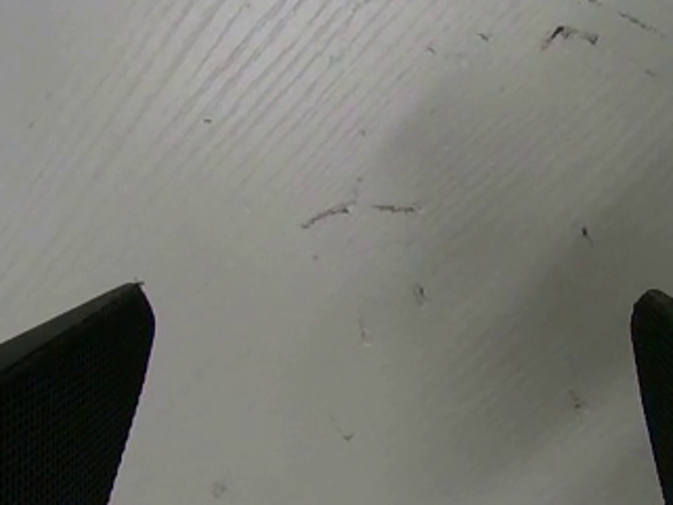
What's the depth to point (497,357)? It's 0.24m away.
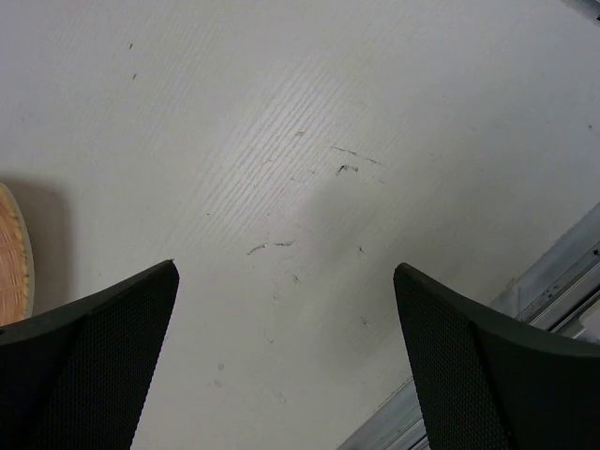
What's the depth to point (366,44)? It's 0.23m away.
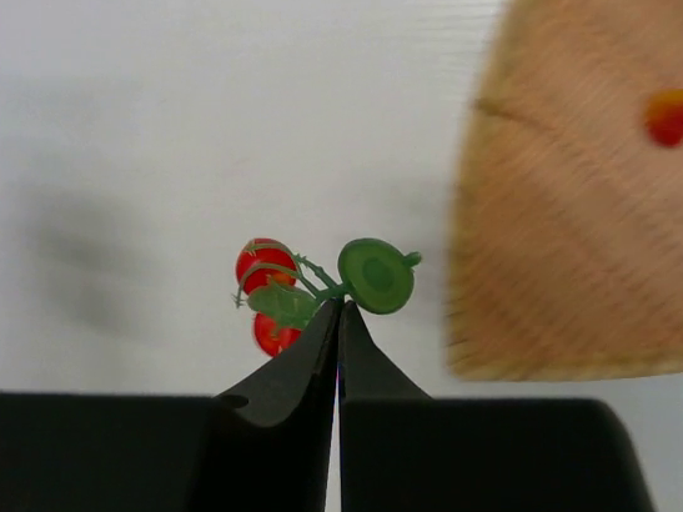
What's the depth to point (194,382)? It's 0.43m away.
